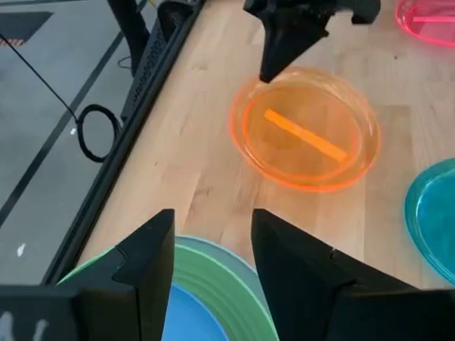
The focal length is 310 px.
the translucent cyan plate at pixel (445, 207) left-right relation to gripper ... Right.
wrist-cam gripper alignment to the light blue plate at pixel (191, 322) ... Left: 0.3 inches, then down: 6.0 inches.
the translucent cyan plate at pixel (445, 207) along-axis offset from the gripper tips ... 7.0 inches.
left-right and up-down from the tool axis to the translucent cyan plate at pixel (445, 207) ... Right: 9.7 inches, then down: 3.1 inches.
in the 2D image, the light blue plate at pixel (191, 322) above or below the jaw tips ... Below.
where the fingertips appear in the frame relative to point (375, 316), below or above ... Above.
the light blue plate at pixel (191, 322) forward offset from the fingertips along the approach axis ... 4.1 inches.
